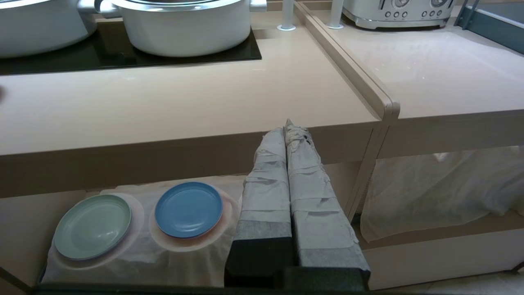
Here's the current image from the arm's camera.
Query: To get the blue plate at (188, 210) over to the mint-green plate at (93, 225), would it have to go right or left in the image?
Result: left
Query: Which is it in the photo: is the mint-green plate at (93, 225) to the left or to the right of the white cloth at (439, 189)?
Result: left
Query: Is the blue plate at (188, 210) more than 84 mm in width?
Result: yes
